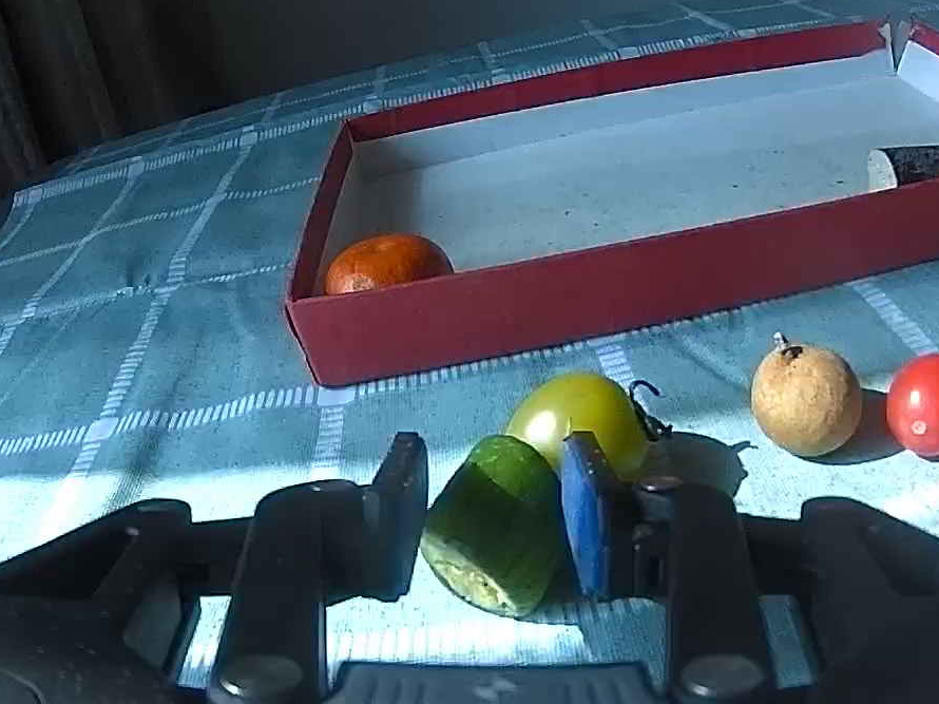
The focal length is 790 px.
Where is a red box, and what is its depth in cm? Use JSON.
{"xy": [774, 130], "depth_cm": 36.3}
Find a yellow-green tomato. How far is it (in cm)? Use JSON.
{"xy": [580, 401], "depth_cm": 17.1}
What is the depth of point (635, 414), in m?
0.178
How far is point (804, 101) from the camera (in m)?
0.388
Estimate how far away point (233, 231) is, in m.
0.383
